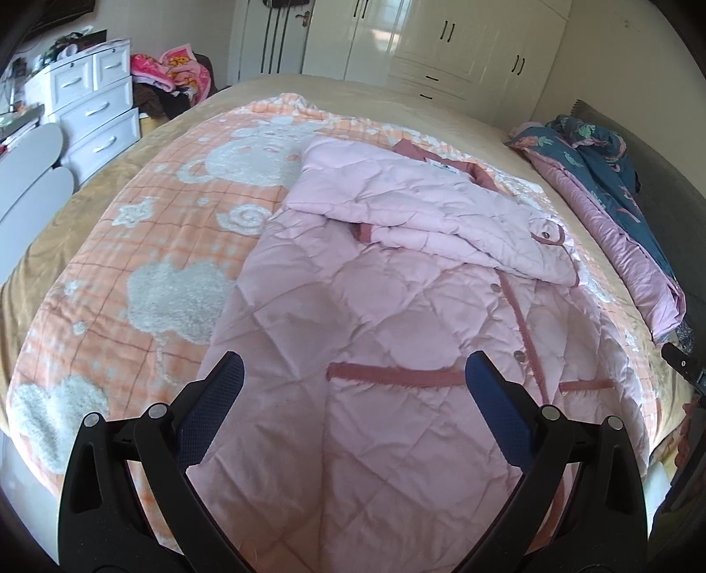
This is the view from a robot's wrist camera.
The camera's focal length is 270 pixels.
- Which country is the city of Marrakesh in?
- Morocco
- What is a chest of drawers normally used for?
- It is normally used for storing clothes and other belongings.
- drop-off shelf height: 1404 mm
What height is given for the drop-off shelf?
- The drop-off shelf height is given as 1404 mm.
- Estimate the distance between the camera and the pink quilted coat near 397,318. I need it in millimetres.
- Roughly 237 millimeters from the viewpoint.
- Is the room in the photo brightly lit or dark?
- The room is fairly brightly lit.
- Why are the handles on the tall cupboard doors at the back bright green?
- They aren't green; the handles on the tall cupboard doors are dark.
